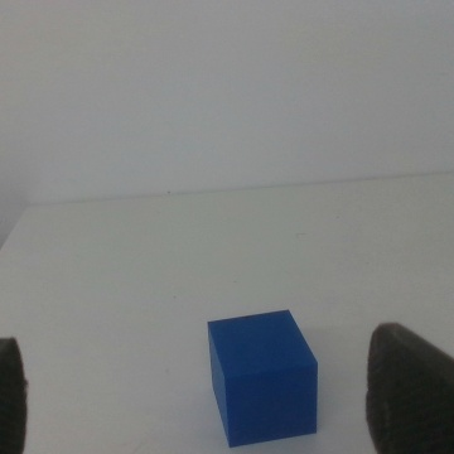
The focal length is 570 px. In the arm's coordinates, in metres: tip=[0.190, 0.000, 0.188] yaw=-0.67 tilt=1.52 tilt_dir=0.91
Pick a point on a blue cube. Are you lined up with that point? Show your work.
Blue cube: pixel (264, 376)
Where the gripper would land if lowered straight down: below the image
Offset right in the image ≈ 0.027 m
Offset up in the image ≈ 0.136 m
Image right, in the arm's axes = (cos(yaw), sin(yaw)) = (cos(-0.67), sin(-0.67)) = (0.784, -0.621)
Image up, in the arm's axes = (-sin(yaw), cos(yaw)) = (0.621, 0.784)
Move = offset right * image right + offset up * image up = 0.027 * (0.784, -0.621) + 0.136 * (0.621, 0.784) = (0.106, 0.090) m
New position = tip + move = (0.190, 0.000) + (0.106, 0.090) = (0.296, 0.090) m
Length of the move = sqrt(0.106^2 + 0.090^2) = 0.139 m
Lined up (within 0.02 m)? 0.139 >= 0.02, so no
